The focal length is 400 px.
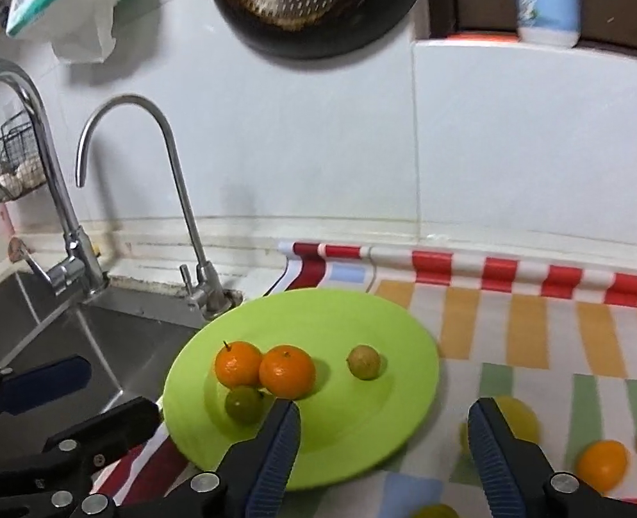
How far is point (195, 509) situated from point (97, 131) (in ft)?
2.066

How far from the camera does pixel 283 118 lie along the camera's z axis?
40.8 centimetres

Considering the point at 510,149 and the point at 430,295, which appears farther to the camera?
the point at 430,295

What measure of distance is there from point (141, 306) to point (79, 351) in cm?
10.8

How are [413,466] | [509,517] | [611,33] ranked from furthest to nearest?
[611,33] > [413,466] > [509,517]

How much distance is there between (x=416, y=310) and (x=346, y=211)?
0.448 feet

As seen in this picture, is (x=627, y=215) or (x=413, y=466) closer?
(x=413, y=466)

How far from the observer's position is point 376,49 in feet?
1.096

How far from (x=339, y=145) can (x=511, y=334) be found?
250 millimetres

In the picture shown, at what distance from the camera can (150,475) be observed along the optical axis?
0.240 metres

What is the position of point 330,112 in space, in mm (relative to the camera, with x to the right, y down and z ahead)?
(8, -149, 385)

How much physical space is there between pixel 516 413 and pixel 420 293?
8.05 inches

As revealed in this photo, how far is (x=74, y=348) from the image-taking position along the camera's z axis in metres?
0.448

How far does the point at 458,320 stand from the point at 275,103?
0.292 meters

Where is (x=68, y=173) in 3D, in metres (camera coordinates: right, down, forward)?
(-0.472, -0.168, 0.620)

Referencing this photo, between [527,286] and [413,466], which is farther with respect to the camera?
[527,286]

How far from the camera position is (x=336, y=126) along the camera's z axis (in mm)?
390

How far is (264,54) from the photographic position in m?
0.379

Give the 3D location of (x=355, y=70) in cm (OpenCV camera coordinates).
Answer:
(2.9, -18.3, 35.3)

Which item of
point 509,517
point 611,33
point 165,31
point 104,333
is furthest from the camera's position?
point 104,333

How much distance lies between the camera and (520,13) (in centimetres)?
28.1

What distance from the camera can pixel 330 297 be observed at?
380 millimetres

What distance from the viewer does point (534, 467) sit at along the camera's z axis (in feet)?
0.232
